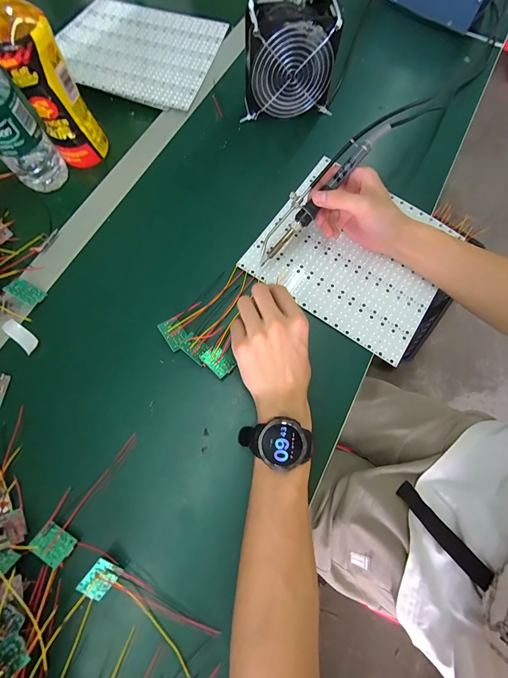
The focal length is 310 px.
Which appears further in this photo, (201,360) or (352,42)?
(352,42)

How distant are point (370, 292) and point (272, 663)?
0.377 m

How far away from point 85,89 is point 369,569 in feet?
2.729

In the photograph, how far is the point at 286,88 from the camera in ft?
1.445

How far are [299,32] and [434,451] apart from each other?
592 millimetres

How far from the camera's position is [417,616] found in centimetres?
37.3

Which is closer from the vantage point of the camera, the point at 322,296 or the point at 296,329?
the point at 296,329

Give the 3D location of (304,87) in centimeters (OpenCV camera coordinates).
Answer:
(7.3, -36.0, 44.0)

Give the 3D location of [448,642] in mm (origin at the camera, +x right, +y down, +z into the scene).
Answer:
(233, 361, 359)

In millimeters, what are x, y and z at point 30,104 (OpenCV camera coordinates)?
(-268, -282, 381)

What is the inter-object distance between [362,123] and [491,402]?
1.061 meters

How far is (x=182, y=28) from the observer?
54.5 cm

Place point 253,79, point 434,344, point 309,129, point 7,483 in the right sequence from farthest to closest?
point 434,344
point 309,129
point 253,79
point 7,483

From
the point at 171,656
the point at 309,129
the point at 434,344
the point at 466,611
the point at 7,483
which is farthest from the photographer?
the point at 434,344

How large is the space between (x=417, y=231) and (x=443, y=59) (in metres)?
0.470

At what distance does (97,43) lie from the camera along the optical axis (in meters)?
0.530

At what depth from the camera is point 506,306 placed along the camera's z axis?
0.369 metres

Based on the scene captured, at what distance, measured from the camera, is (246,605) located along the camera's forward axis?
0.847ft

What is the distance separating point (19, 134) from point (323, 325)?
0.427m

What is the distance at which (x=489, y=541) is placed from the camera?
38.0 centimetres

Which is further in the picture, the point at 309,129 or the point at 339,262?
the point at 309,129

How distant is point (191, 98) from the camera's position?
49.0 cm

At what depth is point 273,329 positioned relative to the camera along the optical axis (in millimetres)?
297
